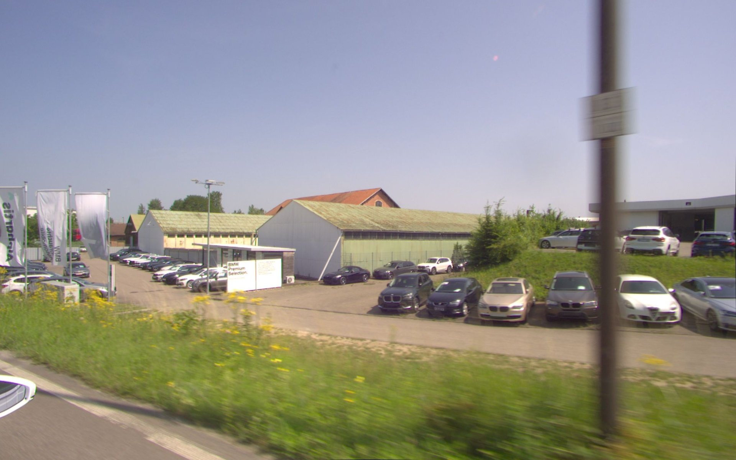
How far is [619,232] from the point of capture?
209 centimetres

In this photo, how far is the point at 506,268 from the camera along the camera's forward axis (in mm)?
22337

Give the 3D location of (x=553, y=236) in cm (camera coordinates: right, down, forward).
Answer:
(1413, -5, 2878)

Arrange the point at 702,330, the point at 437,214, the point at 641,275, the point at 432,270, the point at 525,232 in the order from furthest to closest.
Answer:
the point at 437,214 > the point at 432,270 > the point at 525,232 > the point at 641,275 > the point at 702,330

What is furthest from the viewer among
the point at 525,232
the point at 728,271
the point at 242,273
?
the point at 525,232

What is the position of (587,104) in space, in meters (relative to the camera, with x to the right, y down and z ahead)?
(1.24, -0.72, 2.13)

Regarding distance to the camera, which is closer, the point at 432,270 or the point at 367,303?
the point at 367,303

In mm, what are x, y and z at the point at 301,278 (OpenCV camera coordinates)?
(-6335, 3755, 35818)

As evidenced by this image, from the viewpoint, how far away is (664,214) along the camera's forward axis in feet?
179

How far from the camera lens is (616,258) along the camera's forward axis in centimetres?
208

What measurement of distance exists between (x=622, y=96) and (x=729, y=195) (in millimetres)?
56410

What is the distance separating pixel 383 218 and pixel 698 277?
29461 millimetres

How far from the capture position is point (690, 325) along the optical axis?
43.3ft

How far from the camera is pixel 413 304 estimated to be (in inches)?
688

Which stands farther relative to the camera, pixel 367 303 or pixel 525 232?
pixel 525 232

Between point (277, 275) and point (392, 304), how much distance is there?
12.9m

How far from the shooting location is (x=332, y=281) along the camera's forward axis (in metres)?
29.1

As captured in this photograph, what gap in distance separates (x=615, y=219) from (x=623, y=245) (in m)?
0.14

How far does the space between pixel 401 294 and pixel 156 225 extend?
59165 mm

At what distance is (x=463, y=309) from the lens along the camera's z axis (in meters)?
16.3

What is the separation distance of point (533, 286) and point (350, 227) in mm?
18431

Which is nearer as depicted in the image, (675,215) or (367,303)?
(367,303)

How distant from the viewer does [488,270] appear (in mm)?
23248
